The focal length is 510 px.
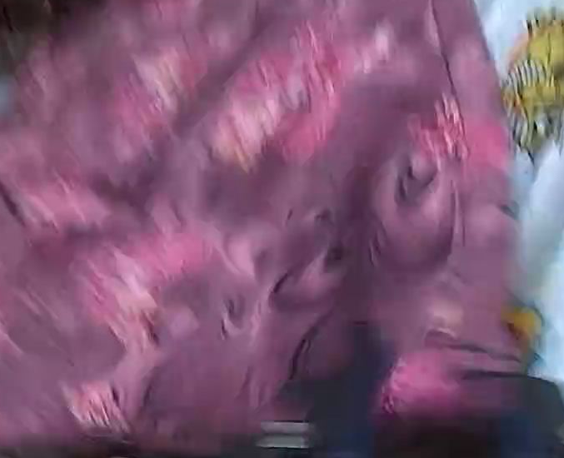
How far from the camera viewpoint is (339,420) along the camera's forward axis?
0.086 meters

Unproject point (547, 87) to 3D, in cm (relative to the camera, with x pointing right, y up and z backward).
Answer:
(8.2, 4.5, -14.2)

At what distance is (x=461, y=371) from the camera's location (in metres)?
0.096

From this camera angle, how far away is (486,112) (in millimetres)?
143

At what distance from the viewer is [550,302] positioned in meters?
0.119

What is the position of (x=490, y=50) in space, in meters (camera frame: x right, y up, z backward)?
(0.071, 0.063, -0.161)

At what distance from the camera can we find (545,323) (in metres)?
0.118

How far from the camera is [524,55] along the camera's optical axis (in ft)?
0.499

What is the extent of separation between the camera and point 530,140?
140mm

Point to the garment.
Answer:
[213, 176]

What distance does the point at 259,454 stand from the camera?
0.261 feet
